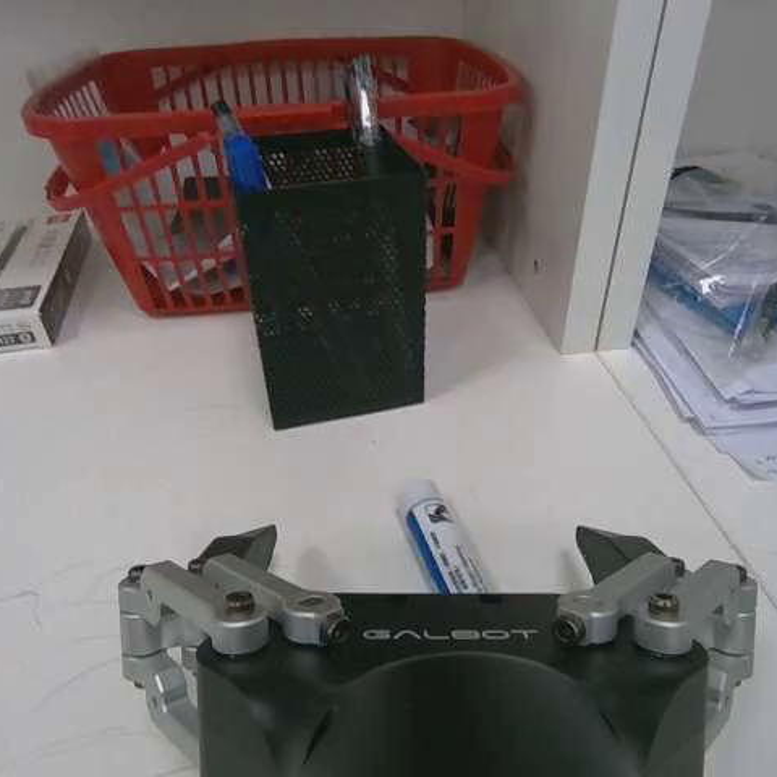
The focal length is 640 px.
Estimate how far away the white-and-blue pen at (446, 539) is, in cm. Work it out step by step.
True size: about 2.0 cm
Edge pixels: (415, 554), (467, 530)
Size in pixels = sqrt((467 - 415)^2 + (554 - 530)^2) = 57 px
Depth = focal length * true size / size in pixels = 640 * 2.0 / 57 = 22.5 cm
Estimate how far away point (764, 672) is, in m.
0.193
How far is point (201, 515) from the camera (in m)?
0.247
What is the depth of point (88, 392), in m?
0.311
